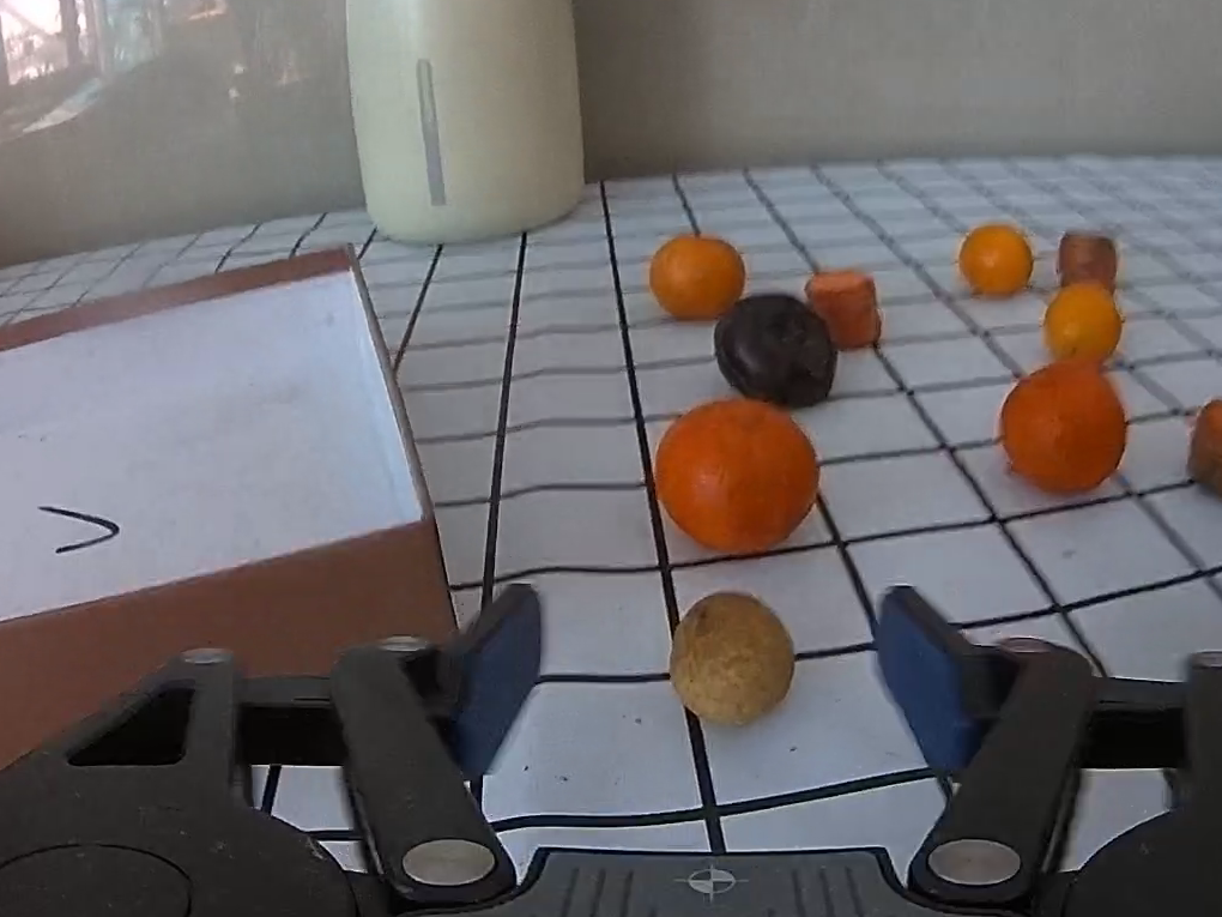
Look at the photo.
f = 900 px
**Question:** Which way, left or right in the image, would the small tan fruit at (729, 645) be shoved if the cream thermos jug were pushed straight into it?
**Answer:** right

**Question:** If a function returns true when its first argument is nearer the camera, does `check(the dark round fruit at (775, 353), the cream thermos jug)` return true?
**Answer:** yes

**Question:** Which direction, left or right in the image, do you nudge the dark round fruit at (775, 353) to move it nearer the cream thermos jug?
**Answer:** left

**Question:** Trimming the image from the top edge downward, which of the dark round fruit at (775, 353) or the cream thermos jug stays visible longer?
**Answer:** the dark round fruit

